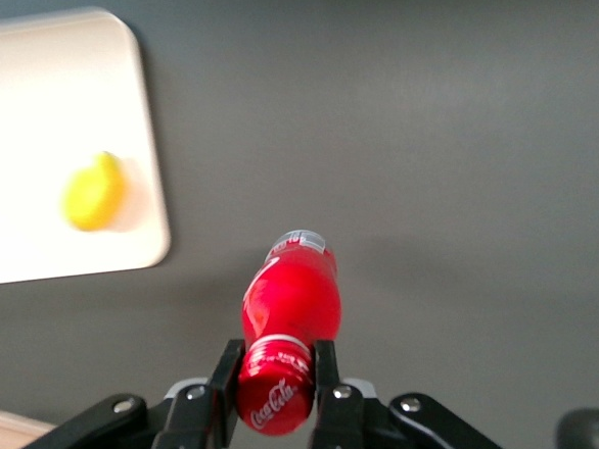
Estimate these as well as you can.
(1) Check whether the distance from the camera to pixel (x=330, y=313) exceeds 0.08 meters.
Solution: Yes.
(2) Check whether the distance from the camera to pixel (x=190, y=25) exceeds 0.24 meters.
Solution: Yes.
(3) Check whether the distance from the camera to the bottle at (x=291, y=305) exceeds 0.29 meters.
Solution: No.
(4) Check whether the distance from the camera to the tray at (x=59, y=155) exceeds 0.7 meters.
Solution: No.
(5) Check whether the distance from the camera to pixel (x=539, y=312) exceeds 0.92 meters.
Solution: No.
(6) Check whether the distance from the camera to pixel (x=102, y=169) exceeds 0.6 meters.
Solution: No.
